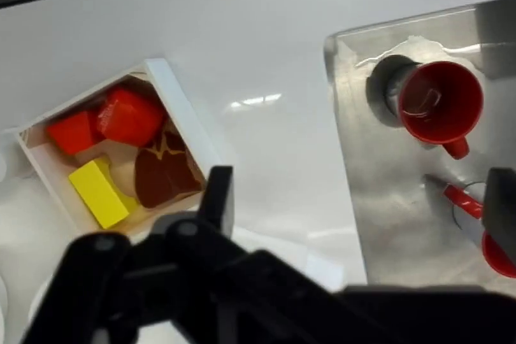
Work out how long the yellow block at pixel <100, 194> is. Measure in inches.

~2.4 in

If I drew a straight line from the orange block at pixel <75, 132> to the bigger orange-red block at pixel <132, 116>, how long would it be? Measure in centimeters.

~5.7 cm

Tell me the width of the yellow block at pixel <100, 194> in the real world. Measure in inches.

~1.3 in

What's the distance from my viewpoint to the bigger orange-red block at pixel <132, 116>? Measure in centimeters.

~39.6 cm

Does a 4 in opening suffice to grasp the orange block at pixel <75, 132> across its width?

Yes

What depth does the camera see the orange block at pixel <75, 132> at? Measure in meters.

~0.411 m

